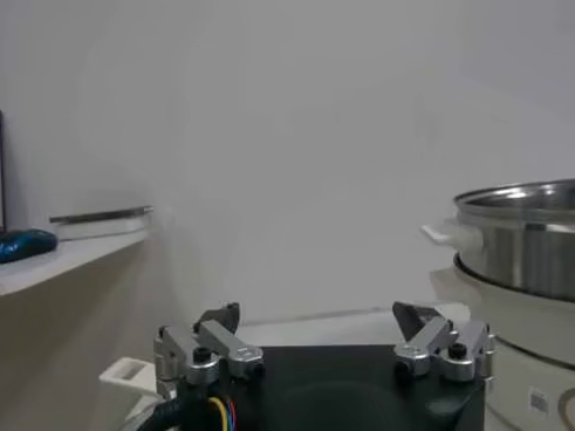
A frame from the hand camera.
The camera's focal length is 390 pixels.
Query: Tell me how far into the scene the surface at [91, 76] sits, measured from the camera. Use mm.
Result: 688 mm
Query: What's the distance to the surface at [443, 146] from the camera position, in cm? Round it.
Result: 68 cm
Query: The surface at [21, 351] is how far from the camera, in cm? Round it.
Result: 76 cm
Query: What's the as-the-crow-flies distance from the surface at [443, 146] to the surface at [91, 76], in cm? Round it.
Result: 64 cm
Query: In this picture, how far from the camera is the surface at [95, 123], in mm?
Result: 699 mm
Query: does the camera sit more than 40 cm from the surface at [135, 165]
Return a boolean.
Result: true
